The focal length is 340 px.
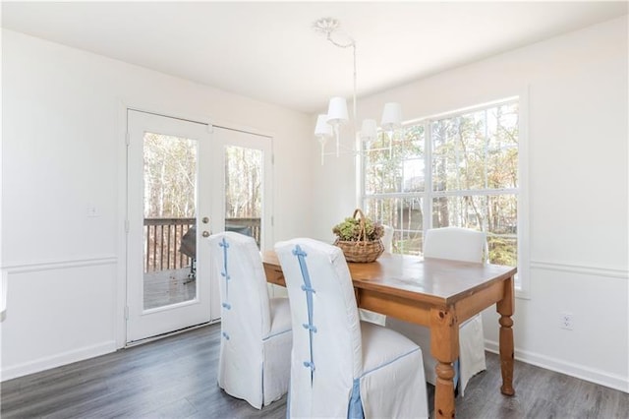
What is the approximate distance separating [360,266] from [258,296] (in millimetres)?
623

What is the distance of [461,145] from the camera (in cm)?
299

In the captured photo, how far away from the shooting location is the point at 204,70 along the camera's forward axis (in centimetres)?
295

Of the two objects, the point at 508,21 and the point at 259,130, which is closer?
the point at 508,21

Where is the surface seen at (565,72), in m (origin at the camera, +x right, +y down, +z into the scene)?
(1.75, -0.96, 2.36)

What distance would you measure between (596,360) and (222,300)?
2.45m

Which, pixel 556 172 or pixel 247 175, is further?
pixel 247 175

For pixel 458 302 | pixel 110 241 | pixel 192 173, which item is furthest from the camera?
pixel 192 173

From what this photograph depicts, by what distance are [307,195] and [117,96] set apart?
7.42 feet

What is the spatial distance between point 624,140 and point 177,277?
3533 mm

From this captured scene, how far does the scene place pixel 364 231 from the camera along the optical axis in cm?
209

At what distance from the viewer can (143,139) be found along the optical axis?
2.91 metres

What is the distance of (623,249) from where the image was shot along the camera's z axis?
2123 millimetres

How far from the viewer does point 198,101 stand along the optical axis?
3246 millimetres

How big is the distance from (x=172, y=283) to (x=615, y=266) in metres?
3.37

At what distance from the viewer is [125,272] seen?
2.80m

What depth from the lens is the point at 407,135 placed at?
133 inches

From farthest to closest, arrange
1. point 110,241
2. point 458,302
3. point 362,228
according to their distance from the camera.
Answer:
point 110,241 → point 362,228 → point 458,302

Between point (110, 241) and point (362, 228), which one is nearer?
point (362, 228)

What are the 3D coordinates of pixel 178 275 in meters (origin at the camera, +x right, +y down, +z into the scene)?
(-1.26, 0.62, 3.14)

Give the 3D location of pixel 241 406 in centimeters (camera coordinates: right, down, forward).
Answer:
(-42, 113, 193)

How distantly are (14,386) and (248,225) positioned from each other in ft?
7.04

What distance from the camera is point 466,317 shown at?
155 cm
